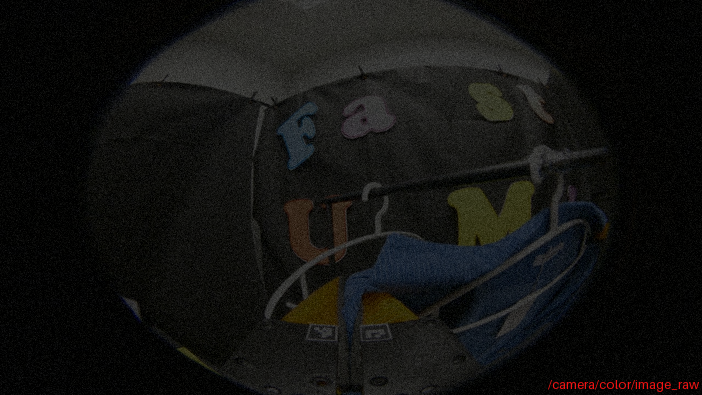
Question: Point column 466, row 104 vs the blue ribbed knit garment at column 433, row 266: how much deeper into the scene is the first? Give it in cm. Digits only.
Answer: 34.6

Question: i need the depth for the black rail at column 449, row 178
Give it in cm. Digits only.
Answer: 16.2

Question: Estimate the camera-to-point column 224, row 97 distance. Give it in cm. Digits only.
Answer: 57.2

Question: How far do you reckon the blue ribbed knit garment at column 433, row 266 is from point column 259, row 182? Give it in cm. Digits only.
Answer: 78.3

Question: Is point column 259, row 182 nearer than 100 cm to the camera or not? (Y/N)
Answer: Y.

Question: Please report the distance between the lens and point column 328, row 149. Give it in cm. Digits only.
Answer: 63.8

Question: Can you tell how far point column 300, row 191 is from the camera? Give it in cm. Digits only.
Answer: 67.7

